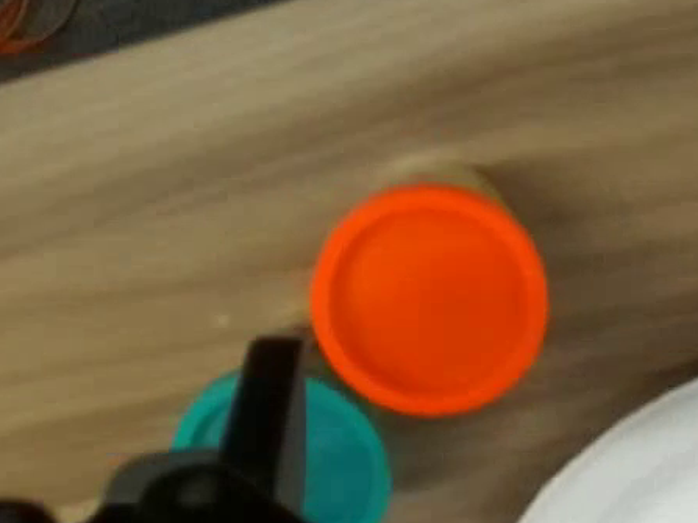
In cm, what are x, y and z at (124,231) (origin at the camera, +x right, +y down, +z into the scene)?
(-6.0, -0.8, 31.0)

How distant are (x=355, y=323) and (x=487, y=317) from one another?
1.14 inches

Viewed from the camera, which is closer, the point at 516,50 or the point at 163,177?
the point at 516,50

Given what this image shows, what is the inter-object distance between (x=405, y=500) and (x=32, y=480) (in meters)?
0.108

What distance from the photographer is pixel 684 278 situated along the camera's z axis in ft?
0.959

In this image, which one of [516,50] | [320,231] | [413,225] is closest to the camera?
[413,225]

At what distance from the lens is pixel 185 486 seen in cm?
11.5

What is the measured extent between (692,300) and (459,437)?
7.3 centimetres

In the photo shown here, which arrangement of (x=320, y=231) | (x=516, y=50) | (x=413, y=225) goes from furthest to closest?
(x=320, y=231)
(x=516, y=50)
(x=413, y=225)

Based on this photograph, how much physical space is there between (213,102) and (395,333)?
85mm

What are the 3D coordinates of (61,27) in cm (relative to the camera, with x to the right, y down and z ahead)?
(-35.1, -28.8, 141.2)

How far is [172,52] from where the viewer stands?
0.293 metres

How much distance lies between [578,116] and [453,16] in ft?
0.131

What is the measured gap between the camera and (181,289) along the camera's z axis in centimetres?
31.3

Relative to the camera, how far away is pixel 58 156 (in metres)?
0.306

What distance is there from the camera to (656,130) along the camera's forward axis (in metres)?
0.282

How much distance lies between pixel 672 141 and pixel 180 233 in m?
0.130

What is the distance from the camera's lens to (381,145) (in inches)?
11.53

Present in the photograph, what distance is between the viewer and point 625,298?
29.6cm

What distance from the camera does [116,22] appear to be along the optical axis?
140.2 centimetres

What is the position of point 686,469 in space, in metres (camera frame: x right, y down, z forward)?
(0.086, 0.053, 0.292)

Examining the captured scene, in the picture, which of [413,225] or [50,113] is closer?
[413,225]
